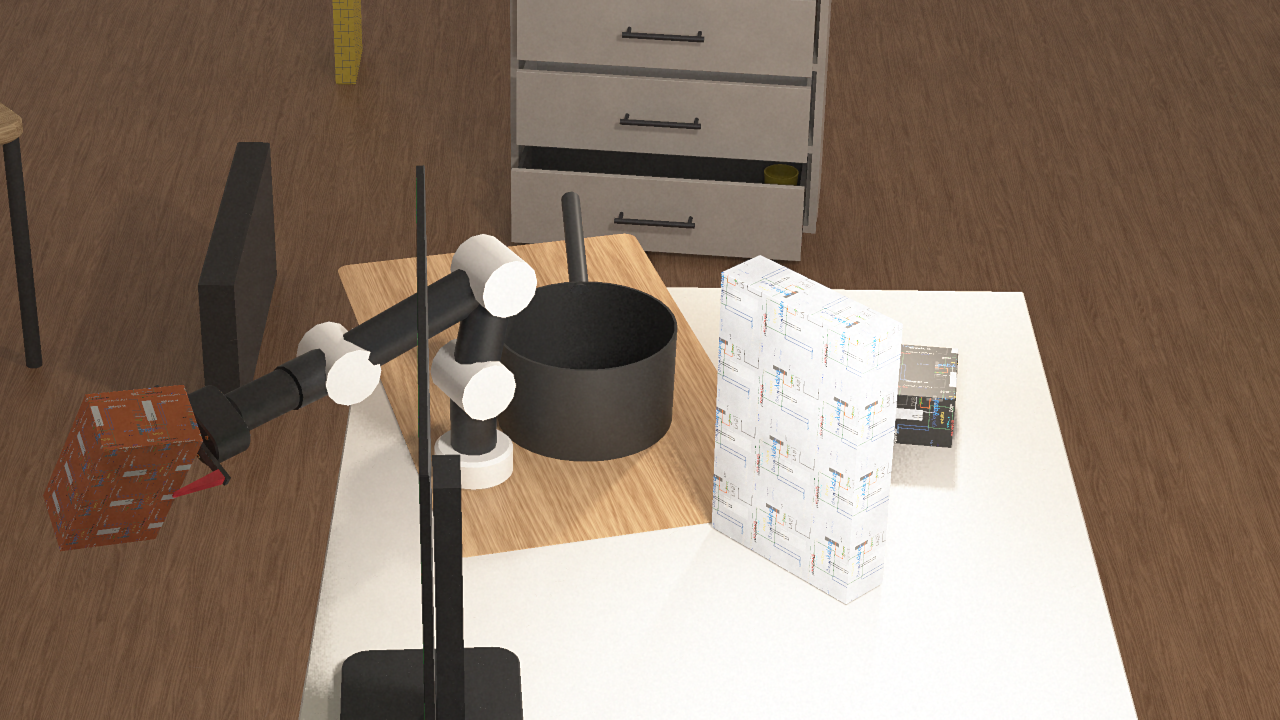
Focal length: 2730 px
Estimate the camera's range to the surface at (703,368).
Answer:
The depth is 3.12 m.
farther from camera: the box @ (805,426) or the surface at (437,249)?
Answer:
My answer is the surface at (437,249).
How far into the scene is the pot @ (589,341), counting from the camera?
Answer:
That's 3.09 m.
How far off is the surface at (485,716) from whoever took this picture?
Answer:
It's about 2.54 m away.
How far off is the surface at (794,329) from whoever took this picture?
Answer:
2.64 m from the camera.
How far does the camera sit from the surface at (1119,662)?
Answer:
Its depth is about 2.65 m.
